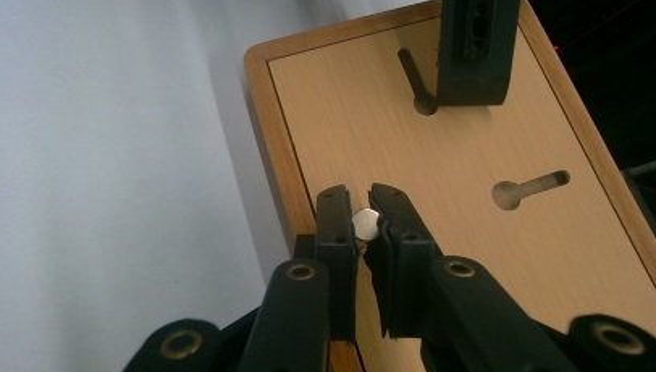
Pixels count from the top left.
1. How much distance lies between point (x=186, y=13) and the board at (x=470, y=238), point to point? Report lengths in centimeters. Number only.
14.2
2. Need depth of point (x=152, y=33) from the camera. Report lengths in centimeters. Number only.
13.4
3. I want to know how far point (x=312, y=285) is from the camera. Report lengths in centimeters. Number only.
6.4
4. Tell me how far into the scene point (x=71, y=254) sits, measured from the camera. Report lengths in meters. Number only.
0.096
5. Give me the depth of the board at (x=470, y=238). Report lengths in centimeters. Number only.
11.4
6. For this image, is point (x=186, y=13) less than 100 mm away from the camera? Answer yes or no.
no
